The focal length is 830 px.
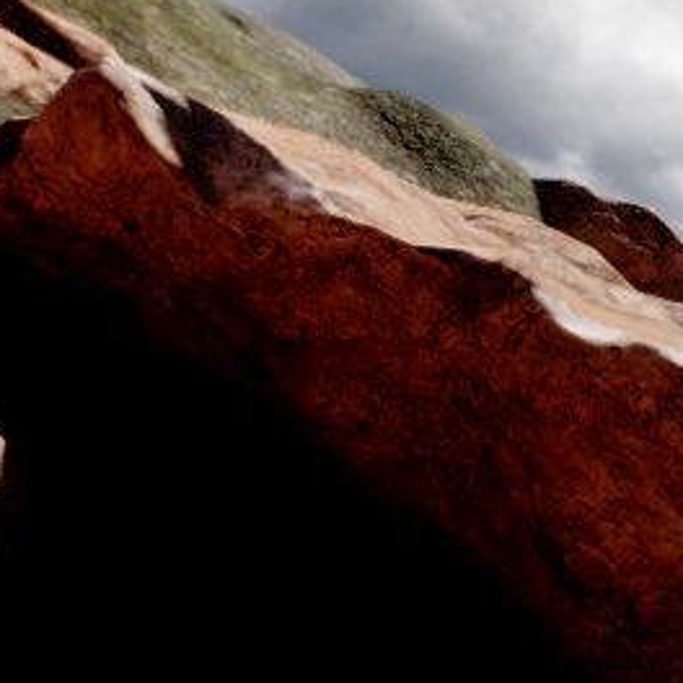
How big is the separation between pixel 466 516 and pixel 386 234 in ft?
20.6

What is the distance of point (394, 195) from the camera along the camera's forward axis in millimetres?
21531

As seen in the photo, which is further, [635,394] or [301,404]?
[301,404]

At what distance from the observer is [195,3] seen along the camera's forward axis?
212ft

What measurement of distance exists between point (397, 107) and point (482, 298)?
168 feet

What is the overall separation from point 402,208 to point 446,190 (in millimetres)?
35043

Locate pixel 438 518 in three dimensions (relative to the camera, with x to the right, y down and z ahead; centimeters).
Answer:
(223, 381, 1847)

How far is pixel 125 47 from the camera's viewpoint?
43.4 metres

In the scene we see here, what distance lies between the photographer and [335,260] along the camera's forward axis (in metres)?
17.0

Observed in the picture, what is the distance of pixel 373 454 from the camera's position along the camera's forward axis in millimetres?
18756

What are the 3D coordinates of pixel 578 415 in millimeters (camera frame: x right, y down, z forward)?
(4326, 1318, 14687)

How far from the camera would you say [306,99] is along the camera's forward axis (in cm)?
5631

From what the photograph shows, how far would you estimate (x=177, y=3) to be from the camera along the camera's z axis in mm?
60744

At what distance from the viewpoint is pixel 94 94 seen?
19.1m

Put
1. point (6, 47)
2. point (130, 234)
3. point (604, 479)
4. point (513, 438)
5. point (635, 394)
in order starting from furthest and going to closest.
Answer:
point (6, 47) > point (130, 234) > point (513, 438) > point (604, 479) > point (635, 394)

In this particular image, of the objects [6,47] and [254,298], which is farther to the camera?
[6,47]

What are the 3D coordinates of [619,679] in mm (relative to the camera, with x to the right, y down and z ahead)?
(5600, 6663, 16508)

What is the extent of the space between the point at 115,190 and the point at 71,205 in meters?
1.55

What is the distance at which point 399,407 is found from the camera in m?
18.0

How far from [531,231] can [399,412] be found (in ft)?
36.0

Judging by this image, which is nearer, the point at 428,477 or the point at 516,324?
the point at 516,324

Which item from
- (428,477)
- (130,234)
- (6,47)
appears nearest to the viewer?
(428,477)

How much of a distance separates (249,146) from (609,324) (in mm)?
8942
